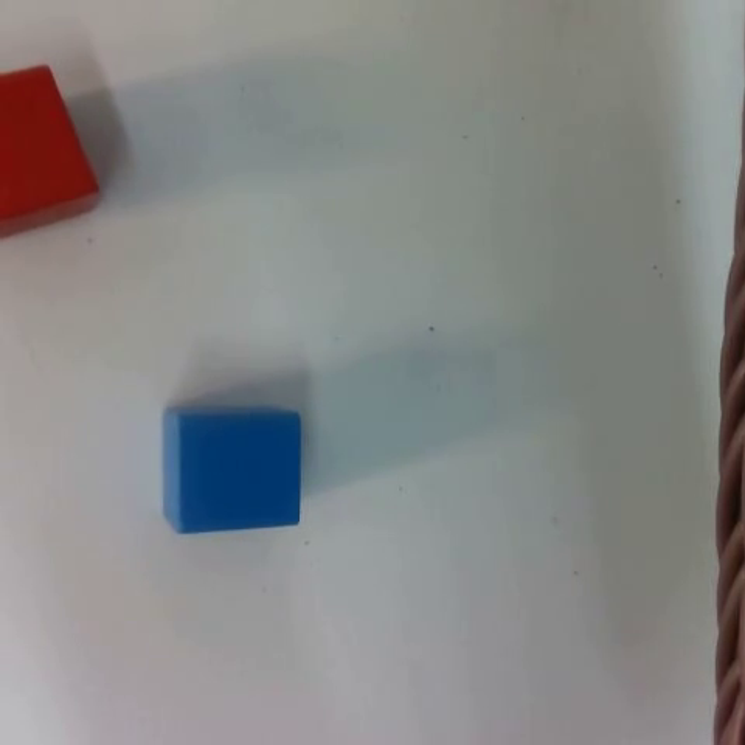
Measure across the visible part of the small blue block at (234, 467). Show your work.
Actual size ≈ 3.4 cm
Endpoints: (163, 467), (301, 467)
Size in the image = 301 − 163 = 138 px
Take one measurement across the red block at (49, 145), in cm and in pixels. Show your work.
Actual size ≈ 3.5 cm
Endpoints: (49, 67), (49, 222)
Size in the image = 222 − 67 = 155 px
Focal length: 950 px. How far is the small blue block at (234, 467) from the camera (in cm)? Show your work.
Depth = focal length × actual size / size in the image = 950 × 3.4 / 138 = 23.4 cm
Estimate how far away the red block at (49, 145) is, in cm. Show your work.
Depth = focal length × actual size / size in the image = 950 × 3.5 / 155 = 21.5 cm
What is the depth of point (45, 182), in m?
0.212
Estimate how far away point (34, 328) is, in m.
0.236
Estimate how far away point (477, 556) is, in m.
0.288
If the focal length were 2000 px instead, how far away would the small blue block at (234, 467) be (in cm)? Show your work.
Depth = focal length × actual size / size in the image = 2000 × 3.4 / 138 = 49.3 cm
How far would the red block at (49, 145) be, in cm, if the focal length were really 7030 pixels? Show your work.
Depth = focal length × actual size / size in the image = 7030 × 3.5 / 155 = 158.7 cm
